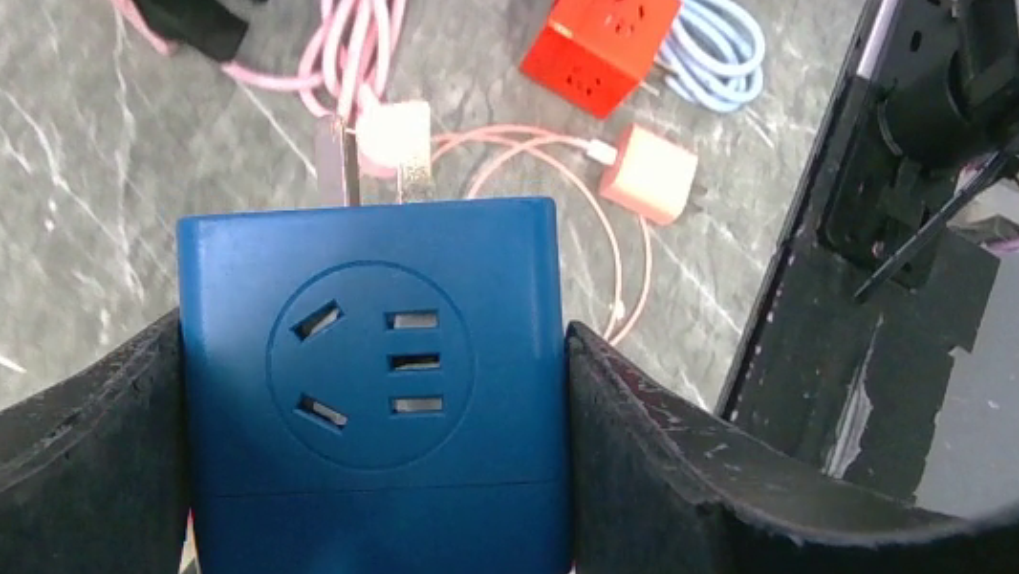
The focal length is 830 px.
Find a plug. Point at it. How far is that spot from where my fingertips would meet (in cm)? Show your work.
Where the fingertips would meet: at (388, 331), depth ≈ 14.9 cm
Plug: at (371, 314), depth ≈ 12.1 cm
Forward = object depth − fingertip depth = 12.1 − 14.9 = -2.8 cm
Right of the fingertips ≈ -0.1 cm
Down from the fingertips ≈ -0.6 cm
Distance = √(forward² + right² + down²) = √((-2.8)² + (-0.1)² + (-0.6)²) = 2.9 cm
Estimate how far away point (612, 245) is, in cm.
46.9
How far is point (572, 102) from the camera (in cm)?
48.0
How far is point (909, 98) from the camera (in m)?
0.48
